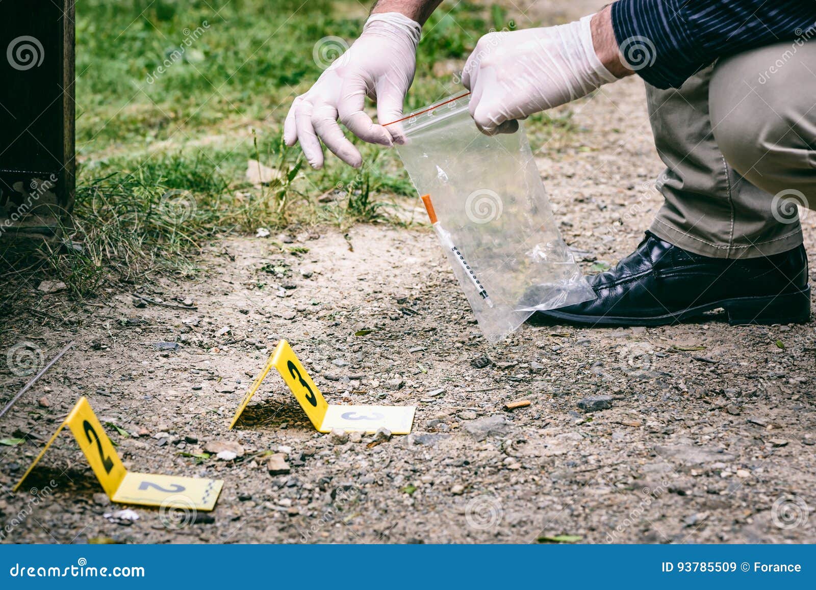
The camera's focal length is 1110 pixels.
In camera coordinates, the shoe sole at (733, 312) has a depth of 1148 mm.
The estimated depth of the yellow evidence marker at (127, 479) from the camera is 909 mm.
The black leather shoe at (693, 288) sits 1153 mm from the camera.
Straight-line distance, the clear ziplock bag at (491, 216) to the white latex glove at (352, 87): 195 mm.
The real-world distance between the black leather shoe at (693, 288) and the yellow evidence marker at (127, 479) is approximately 600 mm.
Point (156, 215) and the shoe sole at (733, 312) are 650 mm apart.
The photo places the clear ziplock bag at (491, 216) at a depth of 1137 mm.
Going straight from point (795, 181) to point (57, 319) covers 723 mm.
